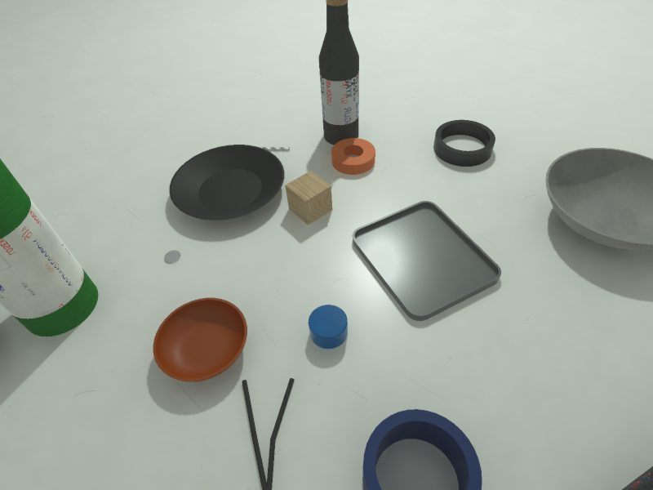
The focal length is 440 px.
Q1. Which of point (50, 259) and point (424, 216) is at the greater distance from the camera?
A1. point (424, 216)

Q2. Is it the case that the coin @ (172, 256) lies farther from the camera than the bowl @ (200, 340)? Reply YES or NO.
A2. YES.

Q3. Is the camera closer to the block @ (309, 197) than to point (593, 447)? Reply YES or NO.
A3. NO.

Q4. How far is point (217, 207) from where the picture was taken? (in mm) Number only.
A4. 651

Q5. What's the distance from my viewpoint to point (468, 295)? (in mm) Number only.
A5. 524

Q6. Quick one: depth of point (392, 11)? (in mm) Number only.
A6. 1090

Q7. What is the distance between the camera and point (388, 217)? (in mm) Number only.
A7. 612

